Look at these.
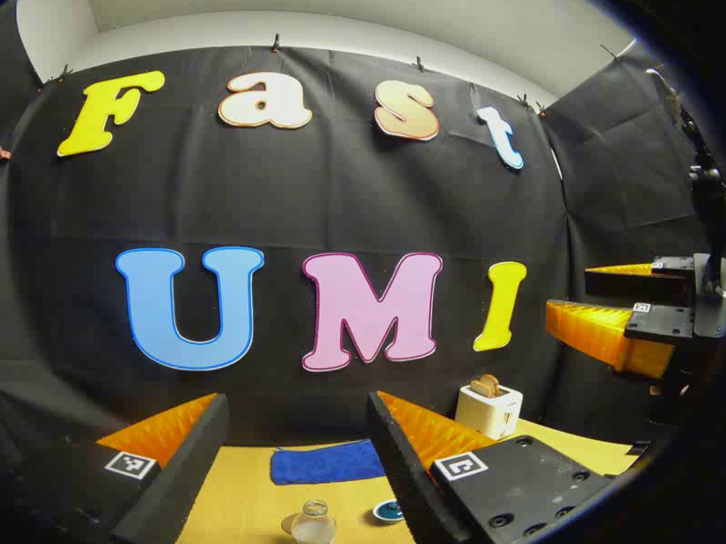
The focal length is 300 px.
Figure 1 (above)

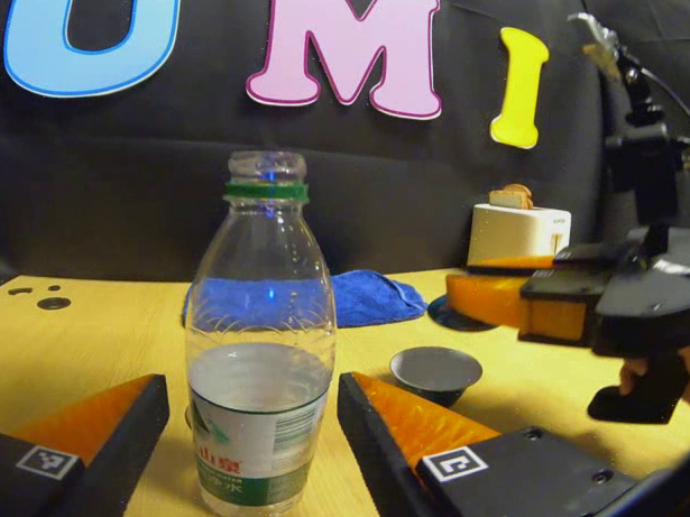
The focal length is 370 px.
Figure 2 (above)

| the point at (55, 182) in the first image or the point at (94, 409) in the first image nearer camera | point at (55, 182) in the first image |
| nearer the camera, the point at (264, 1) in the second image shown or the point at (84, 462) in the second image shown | point at (84, 462) in the second image shown |
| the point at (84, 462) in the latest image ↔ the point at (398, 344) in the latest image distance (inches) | 16.3 |
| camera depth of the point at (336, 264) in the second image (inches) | 27.0 |
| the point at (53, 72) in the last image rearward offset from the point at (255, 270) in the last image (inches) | 8.1 |
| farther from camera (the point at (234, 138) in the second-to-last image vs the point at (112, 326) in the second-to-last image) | point at (234, 138) in the second-to-last image |
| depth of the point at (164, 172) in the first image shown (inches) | 21.0 |
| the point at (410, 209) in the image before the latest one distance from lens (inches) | 29.1 |
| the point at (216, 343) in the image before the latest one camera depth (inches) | 22.2 |
